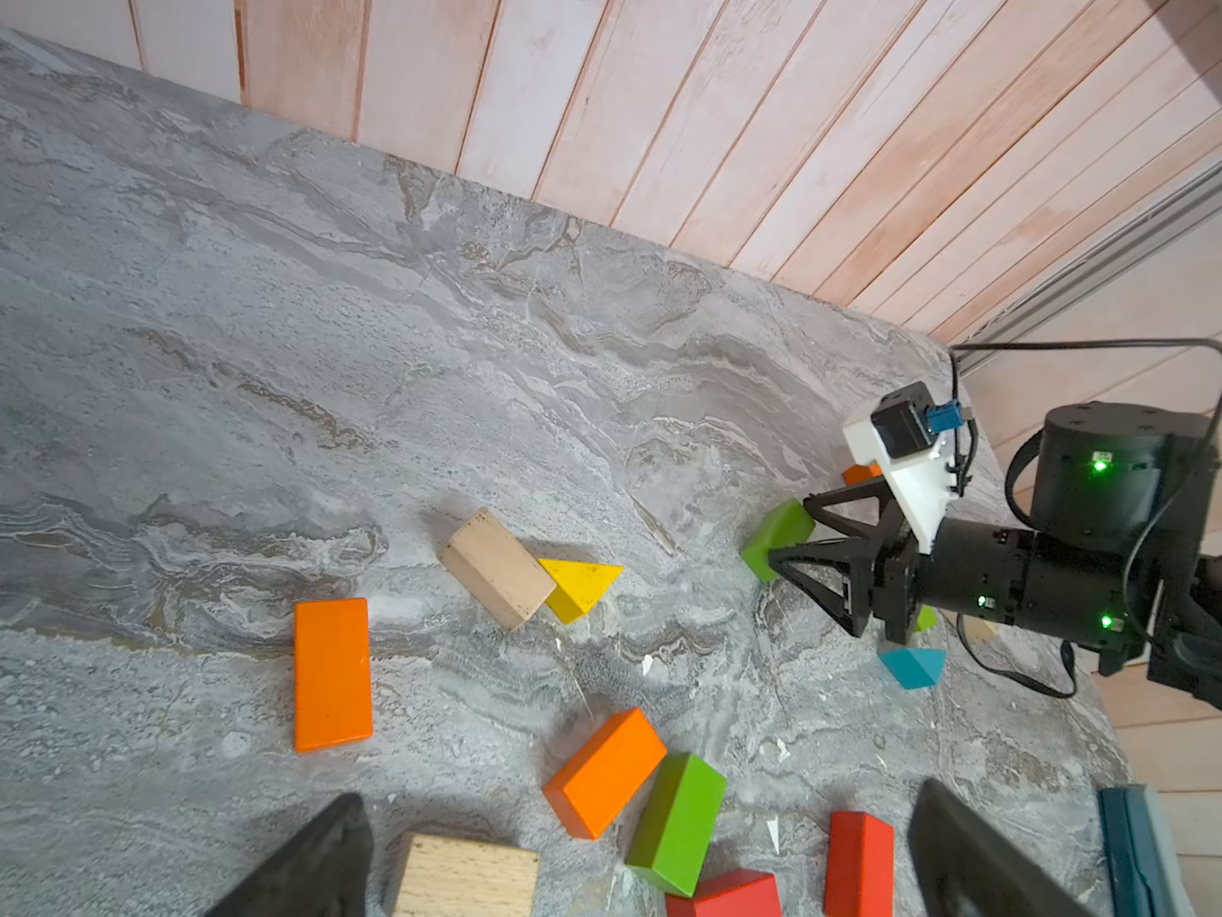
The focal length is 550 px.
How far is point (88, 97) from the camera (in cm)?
30.8
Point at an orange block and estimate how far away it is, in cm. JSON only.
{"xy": [597, 783], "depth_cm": 27.7}
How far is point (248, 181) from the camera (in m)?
0.338
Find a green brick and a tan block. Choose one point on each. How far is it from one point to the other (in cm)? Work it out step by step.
Green brick: at (678, 824), depth ≈ 29.0 cm
Tan block: at (483, 556), depth ≈ 29.2 cm
Offset across the image ≈ 16.9 cm
Depth offset = 29.2 - 29.0 = 0.2 cm
Total distance = √(offset across the image² + depth offset²) = √(16.9² + 0.2²) = 16.9 cm
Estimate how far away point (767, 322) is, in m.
0.568
